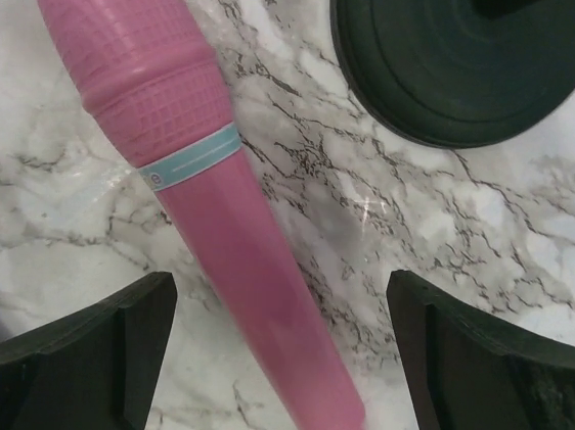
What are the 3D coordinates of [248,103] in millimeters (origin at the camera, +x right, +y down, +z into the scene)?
(-16, -45, 164)

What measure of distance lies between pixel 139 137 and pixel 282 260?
0.07 meters

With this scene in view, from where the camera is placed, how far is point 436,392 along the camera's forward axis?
0.325ft

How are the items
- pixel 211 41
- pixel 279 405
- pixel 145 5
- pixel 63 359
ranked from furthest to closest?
pixel 279 405, pixel 211 41, pixel 145 5, pixel 63 359

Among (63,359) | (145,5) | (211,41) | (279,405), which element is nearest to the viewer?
(63,359)

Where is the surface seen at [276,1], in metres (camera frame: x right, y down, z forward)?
(-0.004, -0.082, 0.157)

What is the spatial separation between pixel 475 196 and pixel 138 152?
143mm

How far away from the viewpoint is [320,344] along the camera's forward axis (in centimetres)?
16.2

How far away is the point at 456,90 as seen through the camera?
0.15 meters

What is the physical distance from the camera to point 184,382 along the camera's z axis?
0.625 feet

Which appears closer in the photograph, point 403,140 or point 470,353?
point 470,353

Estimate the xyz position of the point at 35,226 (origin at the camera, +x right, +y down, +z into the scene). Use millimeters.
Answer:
(-106, 5, 169)

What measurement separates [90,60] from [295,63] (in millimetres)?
77

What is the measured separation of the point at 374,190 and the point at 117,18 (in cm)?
11.5

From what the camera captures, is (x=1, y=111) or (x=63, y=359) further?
(x=1, y=111)

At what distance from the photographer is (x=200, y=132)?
0.412 ft

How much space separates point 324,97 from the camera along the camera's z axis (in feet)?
0.55

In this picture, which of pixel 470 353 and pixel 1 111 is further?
pixel 1 111

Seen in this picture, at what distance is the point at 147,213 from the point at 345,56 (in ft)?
0.34

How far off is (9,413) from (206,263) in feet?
0.27

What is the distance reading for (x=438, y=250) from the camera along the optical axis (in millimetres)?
185

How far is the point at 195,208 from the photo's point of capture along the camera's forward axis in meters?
0.13

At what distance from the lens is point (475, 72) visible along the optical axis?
150 mm
